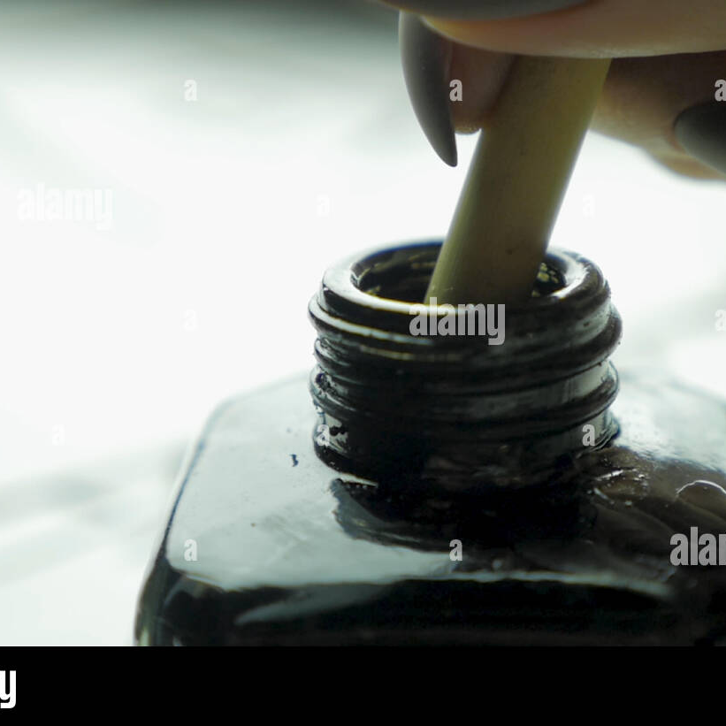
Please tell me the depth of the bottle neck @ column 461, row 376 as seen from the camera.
5.0 inches, roughly.
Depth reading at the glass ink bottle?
Roughly 5.1 inches.
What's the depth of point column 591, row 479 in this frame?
5.3 inches or so.
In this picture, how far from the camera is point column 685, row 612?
Around 4.9 inches.
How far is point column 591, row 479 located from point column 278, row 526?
Around 1.0 inches, point to point.
